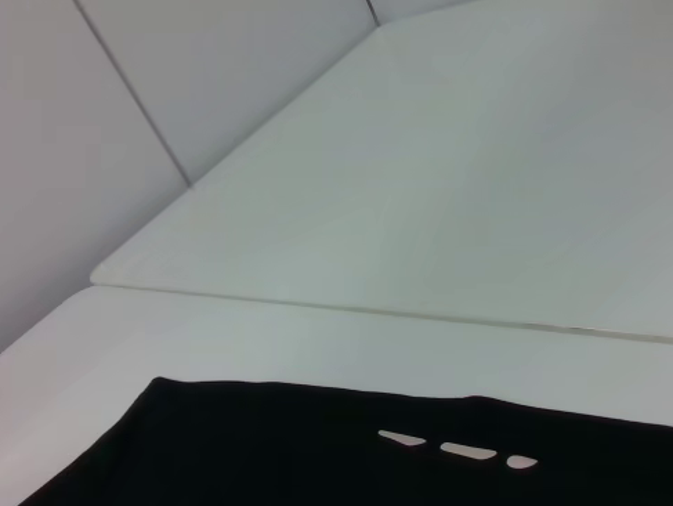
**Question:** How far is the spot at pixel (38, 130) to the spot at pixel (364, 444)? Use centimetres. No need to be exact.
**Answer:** Around 61 centimeters.

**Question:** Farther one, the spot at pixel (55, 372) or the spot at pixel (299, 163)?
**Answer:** The spot at pixel (299, 163).

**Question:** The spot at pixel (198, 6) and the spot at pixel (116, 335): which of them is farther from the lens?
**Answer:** The spot at pixel (198, 6).

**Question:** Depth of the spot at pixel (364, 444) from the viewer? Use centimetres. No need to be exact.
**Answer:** Around 47 centimeters.

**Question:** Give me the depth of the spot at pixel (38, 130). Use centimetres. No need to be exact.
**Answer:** Around 92 centimeters.

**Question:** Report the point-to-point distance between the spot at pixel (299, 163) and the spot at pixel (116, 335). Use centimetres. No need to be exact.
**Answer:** Around 28 centimeters.

